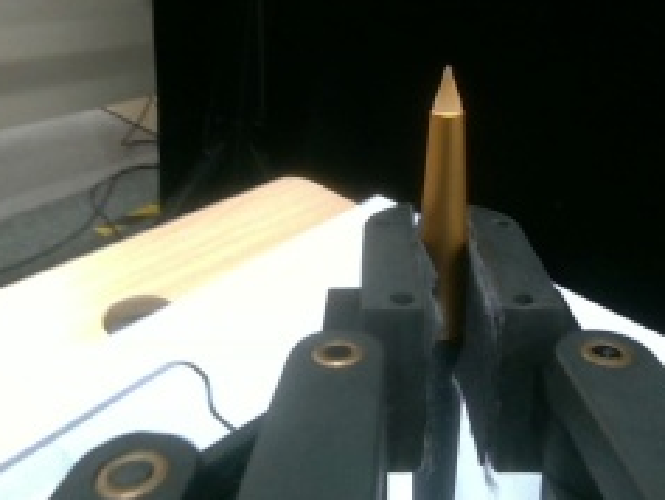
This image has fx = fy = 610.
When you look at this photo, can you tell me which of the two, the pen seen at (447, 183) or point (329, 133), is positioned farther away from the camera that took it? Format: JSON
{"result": "point (329, 133)"}
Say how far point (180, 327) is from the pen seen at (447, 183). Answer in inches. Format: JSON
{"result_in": 12.6}
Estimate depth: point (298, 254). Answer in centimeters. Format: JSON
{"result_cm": 47.5}
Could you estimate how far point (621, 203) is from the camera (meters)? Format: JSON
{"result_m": 1.046}
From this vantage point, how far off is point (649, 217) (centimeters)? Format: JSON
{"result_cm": 102.7}
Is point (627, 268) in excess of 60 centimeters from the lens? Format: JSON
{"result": true}
